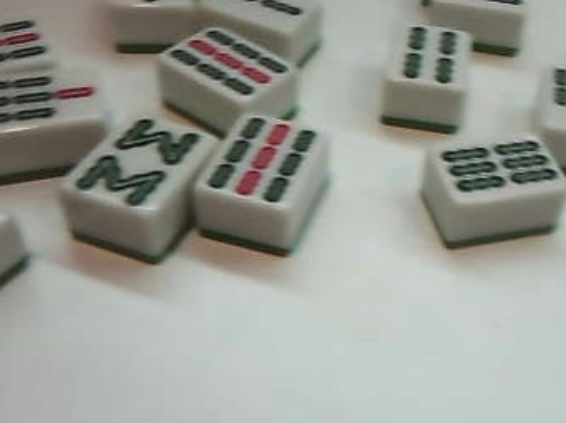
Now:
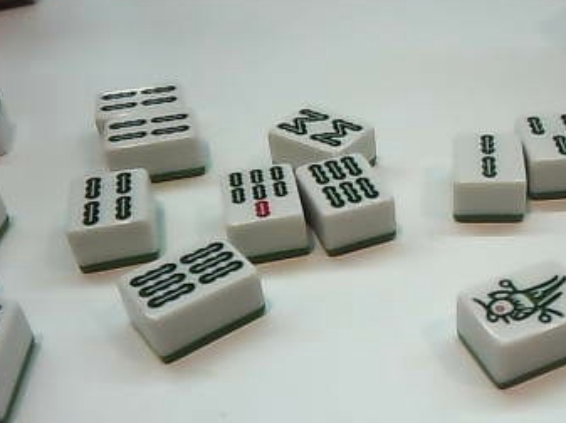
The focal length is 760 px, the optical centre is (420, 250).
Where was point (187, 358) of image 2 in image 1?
[469, 250]
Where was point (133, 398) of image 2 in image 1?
[412, 273]
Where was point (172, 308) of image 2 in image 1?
[479, 197]
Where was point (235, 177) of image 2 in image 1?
[561, 74]
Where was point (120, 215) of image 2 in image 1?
[440, 78]
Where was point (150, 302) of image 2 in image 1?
[459, 184]
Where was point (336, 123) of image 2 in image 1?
out of view
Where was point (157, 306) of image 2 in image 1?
[465, 190]
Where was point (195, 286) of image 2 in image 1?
[505, 182]
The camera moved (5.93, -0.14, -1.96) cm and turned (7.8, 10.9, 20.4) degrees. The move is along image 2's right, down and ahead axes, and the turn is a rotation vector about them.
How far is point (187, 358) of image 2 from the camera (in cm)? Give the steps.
In image 1: (469, 250)
Lens distortion: small
Corrected for the turn = (469, 250) rotated by (-7.8, -10.9, -20.4) degrees = (342, 361)
Disparity in x = 342 - 187 = 155 px
Pixels from centre = 342 - 420 = -78 px
Depth = (focal length × move right - pixels from centre × move ahead) / disparity = (760 × 5.93 - (-78) × (-1.96)) / 155 = (4506.8 - 152.88) / 155 = 4353.92 / 155 = 28.1 cm
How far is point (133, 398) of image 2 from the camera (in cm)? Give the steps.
In image 1: (412, 273)
Lens distortion: small
Corrected for the turn = (412, 273) rotated by (-7.8, -10.9, -20.4) degrees = (295, 405)
Disparity in x = 295 - 133 = 162 px
Pixels from centre = 295 - 420 = -125 px
Depth = (focal length × move right - pixels from centre × move ahead) / disparity = (760 × 5.93 - (-125) × (-1.96)) / 162 = (4506.8 - 245) / 162 = 4261.8 / 162 = 26.3 cm
